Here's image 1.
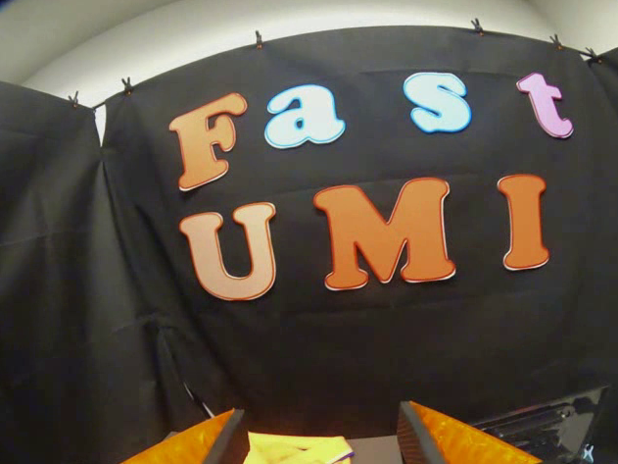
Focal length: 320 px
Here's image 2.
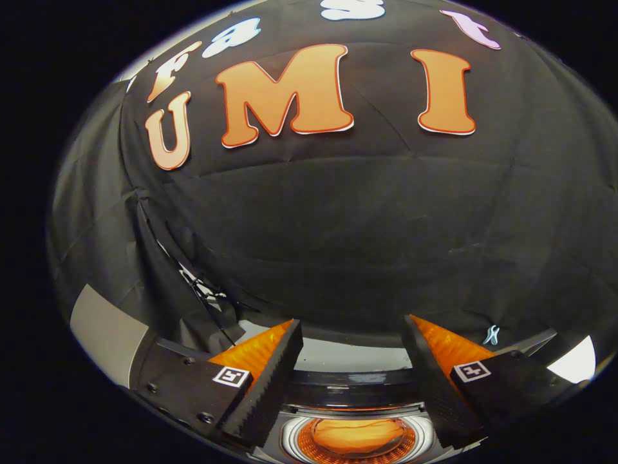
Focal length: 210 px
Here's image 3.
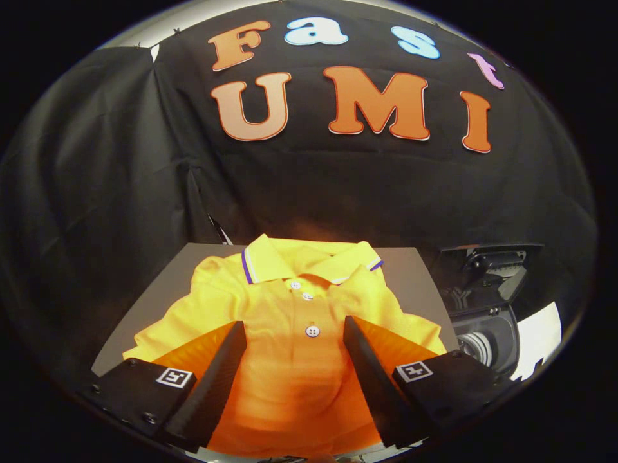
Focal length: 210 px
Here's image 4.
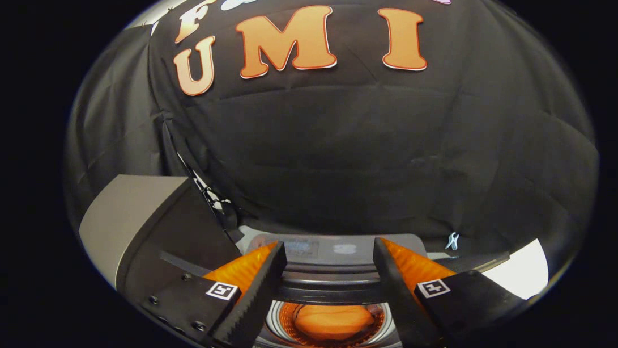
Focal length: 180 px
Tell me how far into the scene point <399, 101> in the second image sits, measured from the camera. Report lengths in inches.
16.2
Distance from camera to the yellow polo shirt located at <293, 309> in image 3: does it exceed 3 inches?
Yes
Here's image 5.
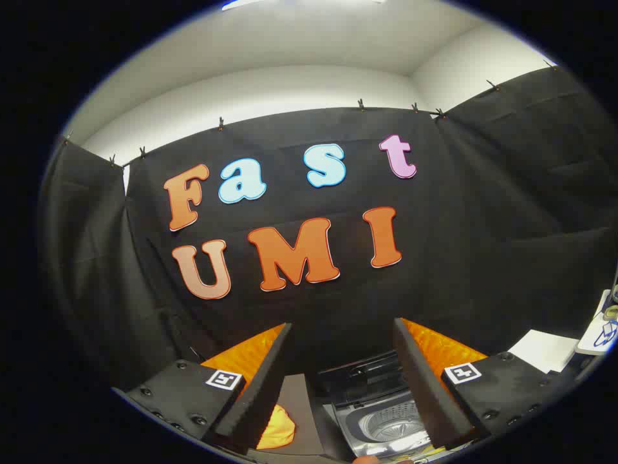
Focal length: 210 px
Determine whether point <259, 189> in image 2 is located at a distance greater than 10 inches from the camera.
Yes
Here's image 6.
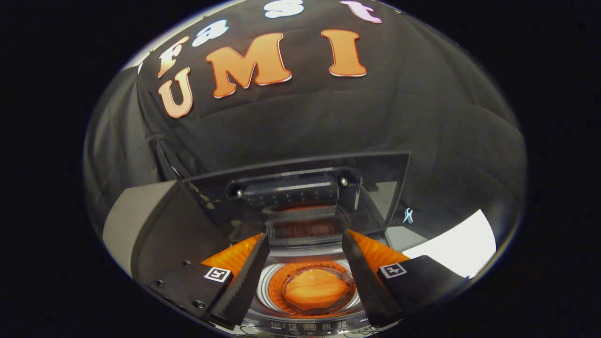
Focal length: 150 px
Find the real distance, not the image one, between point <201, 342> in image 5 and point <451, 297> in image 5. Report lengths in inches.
61.3
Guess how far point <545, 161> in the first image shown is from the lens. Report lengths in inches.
32.2
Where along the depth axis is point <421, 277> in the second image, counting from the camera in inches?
27.4
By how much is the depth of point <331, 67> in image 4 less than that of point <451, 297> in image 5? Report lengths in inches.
17.1
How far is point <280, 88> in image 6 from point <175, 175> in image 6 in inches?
38.5
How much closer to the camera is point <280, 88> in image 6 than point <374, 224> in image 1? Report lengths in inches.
11.3
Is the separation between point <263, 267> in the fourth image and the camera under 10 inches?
Yes
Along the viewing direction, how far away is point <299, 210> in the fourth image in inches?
43.0
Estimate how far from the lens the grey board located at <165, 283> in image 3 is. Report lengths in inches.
9.4
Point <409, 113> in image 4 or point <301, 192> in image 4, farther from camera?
point <301, 192> in image 4
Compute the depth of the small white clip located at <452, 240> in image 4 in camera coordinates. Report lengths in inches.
34.2
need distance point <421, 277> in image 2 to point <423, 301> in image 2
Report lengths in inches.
6.8
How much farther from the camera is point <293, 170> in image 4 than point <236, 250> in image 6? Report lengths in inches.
31.9
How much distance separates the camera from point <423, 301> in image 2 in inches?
29.8
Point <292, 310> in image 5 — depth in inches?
37.1
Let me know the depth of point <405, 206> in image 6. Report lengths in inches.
38.9
